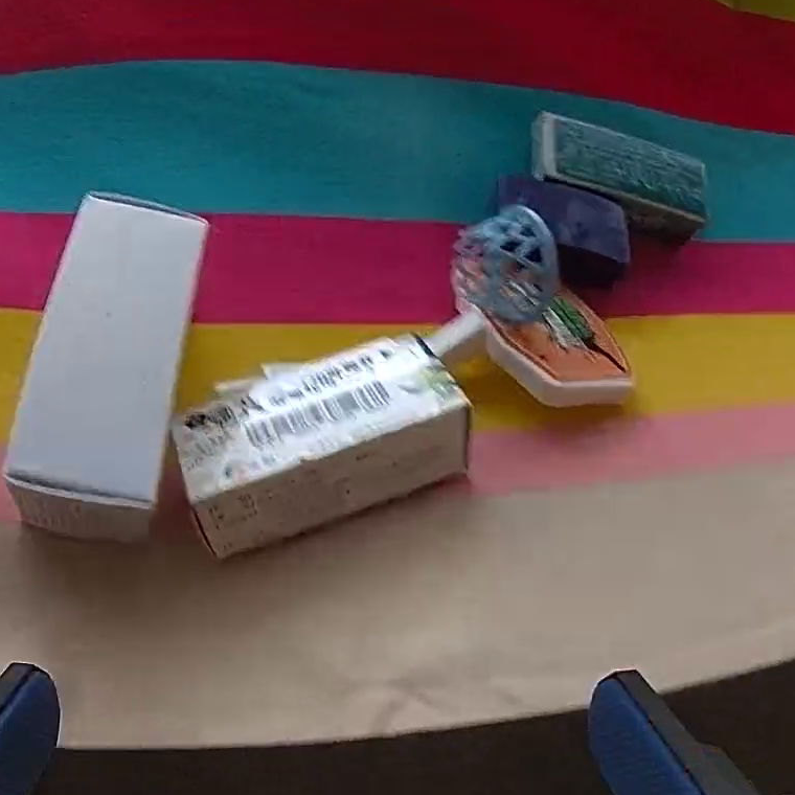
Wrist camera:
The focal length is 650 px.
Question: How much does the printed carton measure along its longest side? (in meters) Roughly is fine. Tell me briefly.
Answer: Maybe 0.07 metres.

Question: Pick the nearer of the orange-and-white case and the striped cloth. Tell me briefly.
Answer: It looks like the orange-and-white case is nearer.

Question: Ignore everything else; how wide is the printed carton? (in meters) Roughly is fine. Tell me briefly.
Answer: Something like 0.04 metres.

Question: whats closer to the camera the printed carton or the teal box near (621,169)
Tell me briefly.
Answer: The printed carton is closer.

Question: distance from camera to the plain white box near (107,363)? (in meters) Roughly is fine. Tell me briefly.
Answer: Looks like 0.15 metres.

